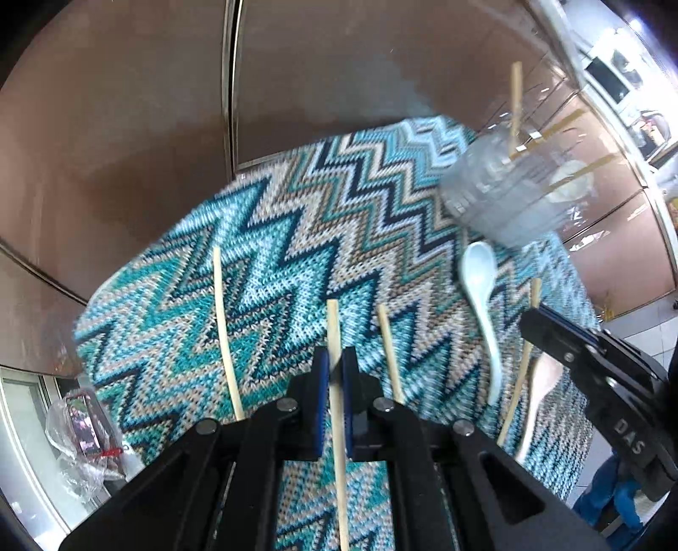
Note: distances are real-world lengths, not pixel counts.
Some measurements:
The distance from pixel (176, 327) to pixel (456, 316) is 21.8cm.
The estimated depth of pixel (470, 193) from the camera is 21.8cm.
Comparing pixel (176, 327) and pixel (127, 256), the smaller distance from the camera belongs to pixel (176, 327).
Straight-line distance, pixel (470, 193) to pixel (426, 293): 11.3cm.
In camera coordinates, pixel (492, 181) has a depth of 19.1cm.
